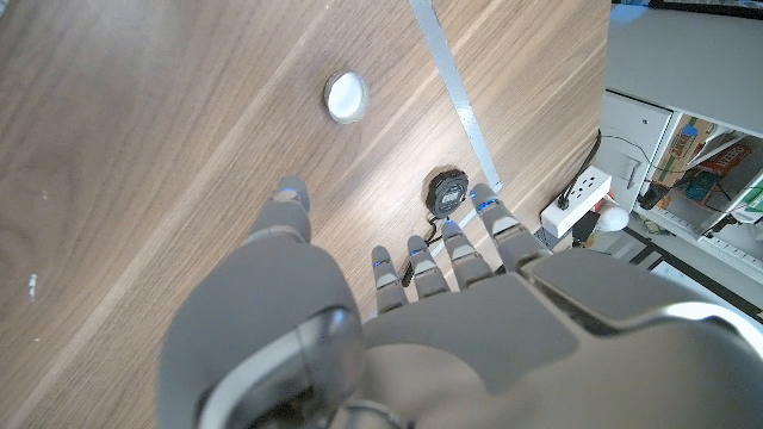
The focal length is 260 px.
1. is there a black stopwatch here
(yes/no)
yes
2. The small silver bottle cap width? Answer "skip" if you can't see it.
40 mm
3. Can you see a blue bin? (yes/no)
no
